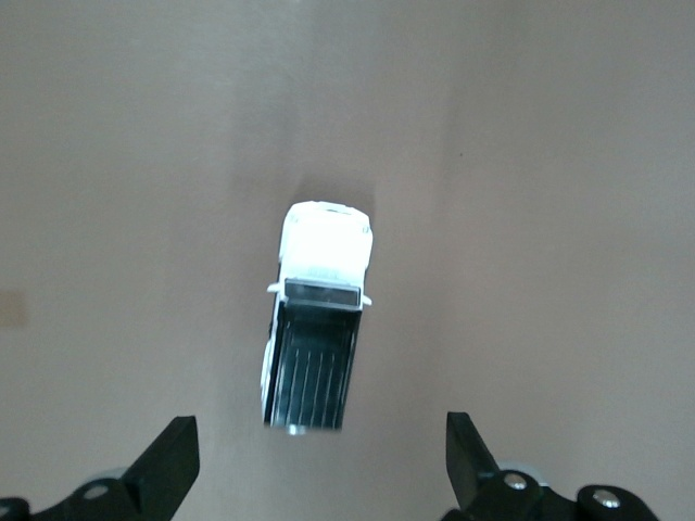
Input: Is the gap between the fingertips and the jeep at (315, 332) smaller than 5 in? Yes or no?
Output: yes
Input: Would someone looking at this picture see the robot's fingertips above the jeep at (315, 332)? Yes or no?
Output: no
